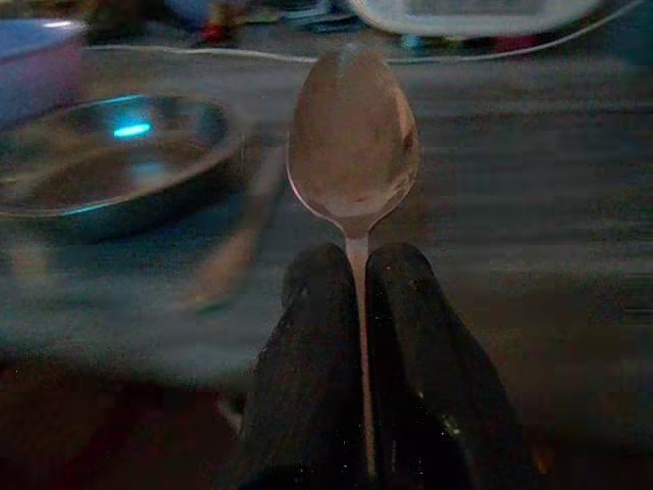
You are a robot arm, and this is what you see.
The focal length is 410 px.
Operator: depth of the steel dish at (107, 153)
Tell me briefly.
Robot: Estimated at 0.266 m.
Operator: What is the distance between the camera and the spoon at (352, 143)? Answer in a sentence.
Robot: The depth is 0.129 m.
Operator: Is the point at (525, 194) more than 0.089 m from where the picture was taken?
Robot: Yes.
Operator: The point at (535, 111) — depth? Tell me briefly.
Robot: 0.300 m.
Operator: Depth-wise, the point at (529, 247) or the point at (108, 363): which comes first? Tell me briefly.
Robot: The point at (108, 363).
